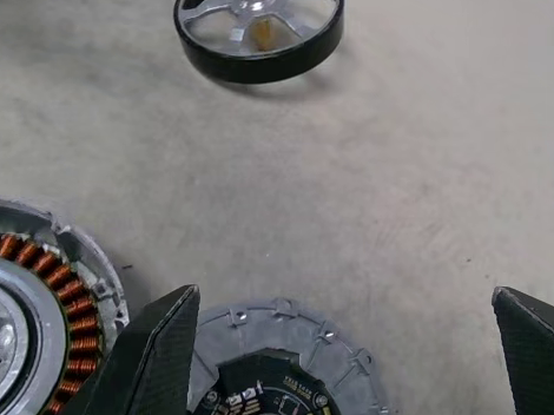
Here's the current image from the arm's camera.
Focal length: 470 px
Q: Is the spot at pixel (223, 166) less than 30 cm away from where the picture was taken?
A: yes
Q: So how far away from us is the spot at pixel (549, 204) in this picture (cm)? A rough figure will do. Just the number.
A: 19
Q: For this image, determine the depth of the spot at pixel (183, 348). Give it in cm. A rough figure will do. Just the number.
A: 9
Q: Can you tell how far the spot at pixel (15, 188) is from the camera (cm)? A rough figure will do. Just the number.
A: 17
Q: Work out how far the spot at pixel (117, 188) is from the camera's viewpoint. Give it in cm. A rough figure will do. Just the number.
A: 17
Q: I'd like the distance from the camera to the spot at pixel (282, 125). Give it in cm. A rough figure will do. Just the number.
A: 20
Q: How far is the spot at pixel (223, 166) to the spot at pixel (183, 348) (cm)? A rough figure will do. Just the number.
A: 11
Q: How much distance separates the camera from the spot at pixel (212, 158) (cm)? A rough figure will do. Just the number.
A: 19
